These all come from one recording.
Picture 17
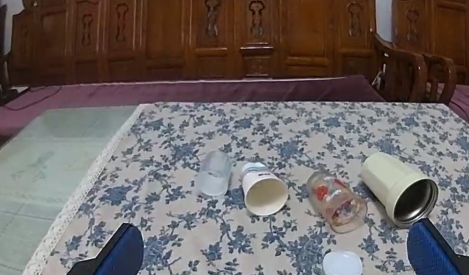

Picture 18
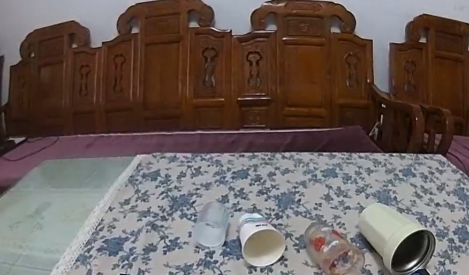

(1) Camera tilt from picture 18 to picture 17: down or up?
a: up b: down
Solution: b
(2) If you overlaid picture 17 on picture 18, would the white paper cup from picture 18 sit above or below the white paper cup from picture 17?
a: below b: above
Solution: a
